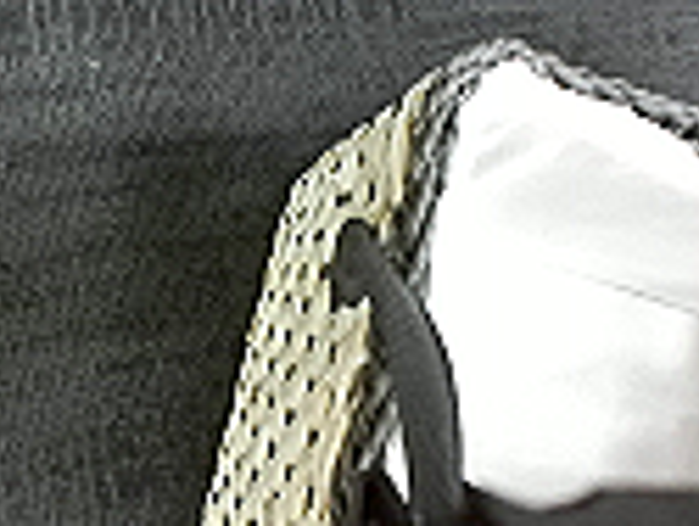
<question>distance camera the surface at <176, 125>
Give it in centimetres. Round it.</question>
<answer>I'd say 29 cm.</answer>
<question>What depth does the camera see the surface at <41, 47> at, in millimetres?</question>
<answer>It's 270 mm away.</answer>
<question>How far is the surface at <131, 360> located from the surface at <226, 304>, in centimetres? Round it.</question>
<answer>It's about 6 cm.</answer>
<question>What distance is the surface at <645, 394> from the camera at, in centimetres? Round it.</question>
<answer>Around 37 cm.</answer>
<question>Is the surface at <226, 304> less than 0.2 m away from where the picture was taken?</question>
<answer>no</answer>
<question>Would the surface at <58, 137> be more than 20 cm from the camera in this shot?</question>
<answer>yes</answer>
